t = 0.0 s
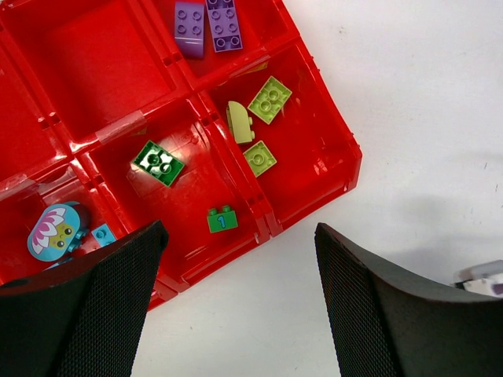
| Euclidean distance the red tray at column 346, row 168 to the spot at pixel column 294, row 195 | 7.0 centimetres |
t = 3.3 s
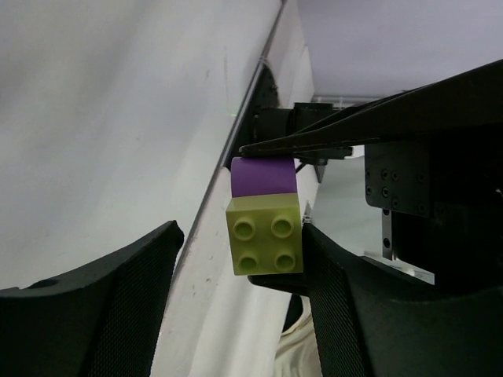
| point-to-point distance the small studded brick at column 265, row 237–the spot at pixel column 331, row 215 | 172.1 centimetres |
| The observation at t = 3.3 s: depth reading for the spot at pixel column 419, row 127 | 11.3 centimetres |
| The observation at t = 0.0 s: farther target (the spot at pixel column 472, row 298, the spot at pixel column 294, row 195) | The spot at pixel column 294, row 195 |
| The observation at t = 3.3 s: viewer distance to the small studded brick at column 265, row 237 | 12.5 centimetres |
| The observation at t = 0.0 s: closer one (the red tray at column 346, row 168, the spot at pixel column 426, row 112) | The red tray at column 346, row 168 |
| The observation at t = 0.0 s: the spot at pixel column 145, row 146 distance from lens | 33.4 centimetres |
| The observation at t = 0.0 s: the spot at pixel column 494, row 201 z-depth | 42.9 centimetres |
